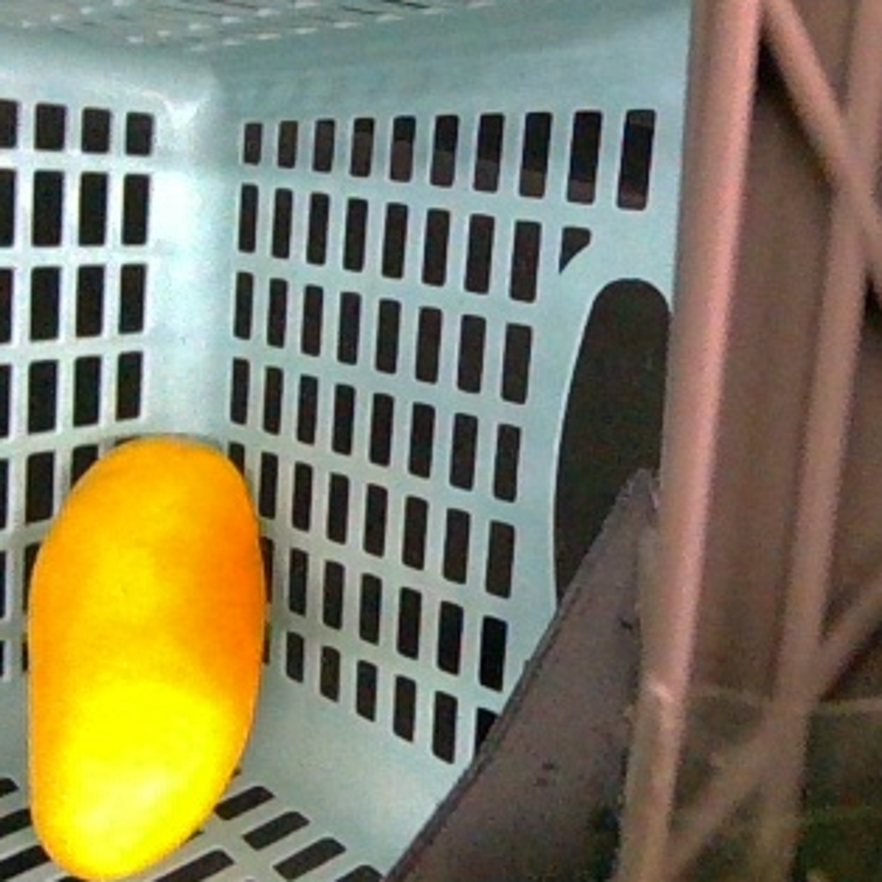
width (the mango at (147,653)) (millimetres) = 59
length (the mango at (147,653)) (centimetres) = 11
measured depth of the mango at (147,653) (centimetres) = 29
